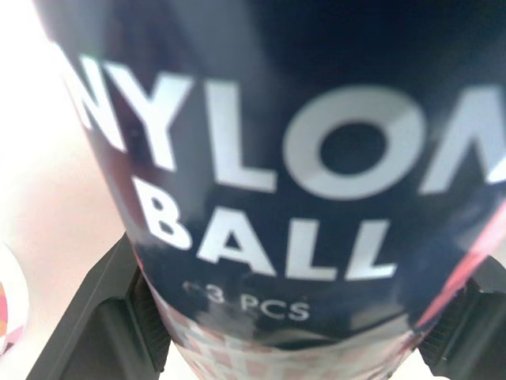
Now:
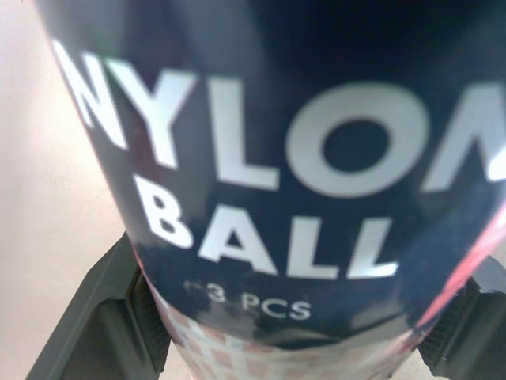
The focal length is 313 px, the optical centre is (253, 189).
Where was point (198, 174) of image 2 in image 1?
moved
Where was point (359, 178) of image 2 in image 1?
moved
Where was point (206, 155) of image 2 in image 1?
moved
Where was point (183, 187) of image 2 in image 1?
moved
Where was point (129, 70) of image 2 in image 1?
moved
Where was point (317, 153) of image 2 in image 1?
moved
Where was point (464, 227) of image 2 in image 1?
on the gripper
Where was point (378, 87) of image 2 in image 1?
moved
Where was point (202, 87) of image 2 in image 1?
moved
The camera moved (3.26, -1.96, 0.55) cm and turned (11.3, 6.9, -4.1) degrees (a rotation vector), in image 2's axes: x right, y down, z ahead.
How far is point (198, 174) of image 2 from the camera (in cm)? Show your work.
In image 1: it moved, so can't triangulate
Depth by eye: about 4.4 cm
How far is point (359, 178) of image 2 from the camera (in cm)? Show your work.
In image 1: it moved, so can't triangulate
Depth by eye: about 3.9 cm
